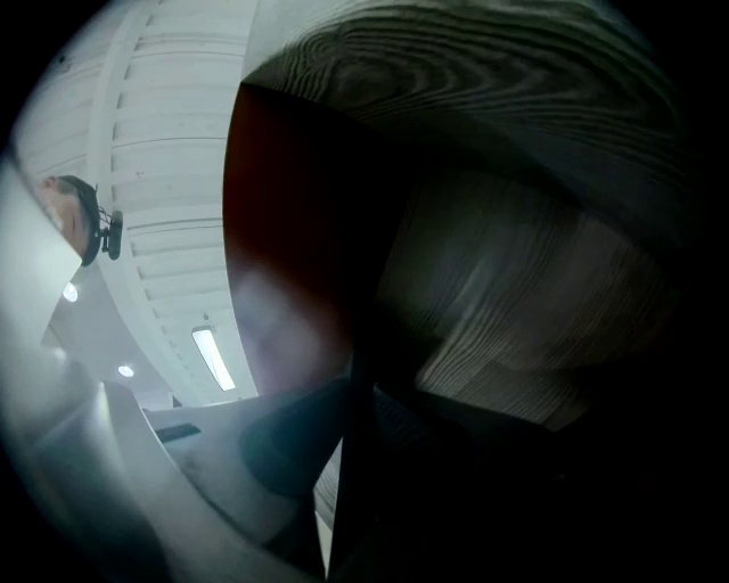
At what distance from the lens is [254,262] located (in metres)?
0.099

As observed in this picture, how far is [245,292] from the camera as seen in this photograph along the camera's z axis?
10.2 centimetres

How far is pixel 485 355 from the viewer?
99 millimetres

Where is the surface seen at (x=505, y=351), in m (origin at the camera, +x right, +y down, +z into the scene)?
(0.092, 0.040, 0.090)

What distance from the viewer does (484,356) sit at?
0.100 m

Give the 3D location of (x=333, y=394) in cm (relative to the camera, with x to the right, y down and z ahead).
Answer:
(-1.8, 5.9, 8.8)

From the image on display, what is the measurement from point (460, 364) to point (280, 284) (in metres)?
0.144

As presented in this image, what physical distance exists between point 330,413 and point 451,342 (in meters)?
0.095

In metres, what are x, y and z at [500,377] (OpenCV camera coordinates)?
(0.093, 0.060, 0.092)

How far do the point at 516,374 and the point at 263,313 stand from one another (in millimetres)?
179

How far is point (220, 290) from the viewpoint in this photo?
1421 mm

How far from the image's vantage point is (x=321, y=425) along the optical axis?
0.265 ft

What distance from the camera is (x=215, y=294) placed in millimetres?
1403

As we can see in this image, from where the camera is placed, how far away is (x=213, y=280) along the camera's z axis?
4.368 ft

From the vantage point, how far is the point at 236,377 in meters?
1.629
